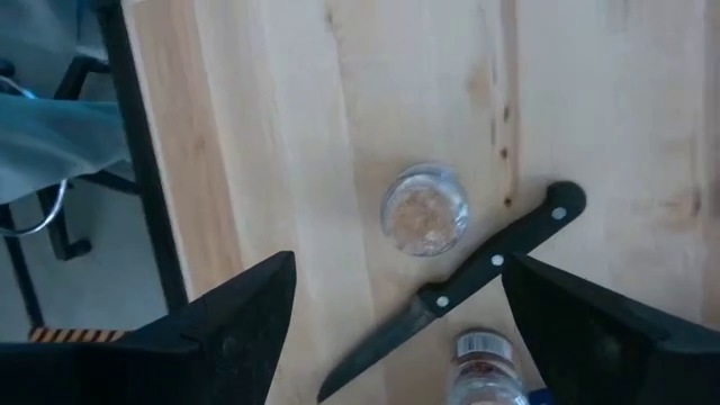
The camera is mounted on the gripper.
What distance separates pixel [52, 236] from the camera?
Close to 48.2 in.
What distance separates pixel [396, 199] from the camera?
Close to 6.2 in.
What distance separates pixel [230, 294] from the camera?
Close to 3.0 in.
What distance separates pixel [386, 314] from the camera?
Close to 9.2 in.
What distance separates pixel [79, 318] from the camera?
Close to 56.0 in.
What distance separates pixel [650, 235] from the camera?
Close to 7.4 in.
